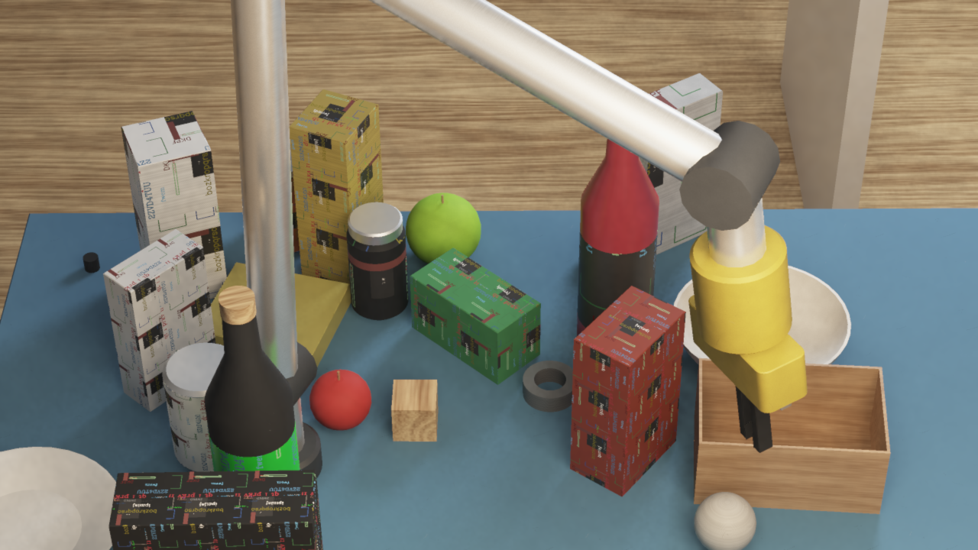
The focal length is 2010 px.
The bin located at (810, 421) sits 1.97 m from the camera.
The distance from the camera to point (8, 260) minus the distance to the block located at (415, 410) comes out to 1.39 m.
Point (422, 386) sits 1.96 m from the camera.
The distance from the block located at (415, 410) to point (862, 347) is 0.47 m.
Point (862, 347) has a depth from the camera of 2.06 m.
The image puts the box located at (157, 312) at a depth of 1.93 m.
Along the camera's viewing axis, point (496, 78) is 3.70 m out.
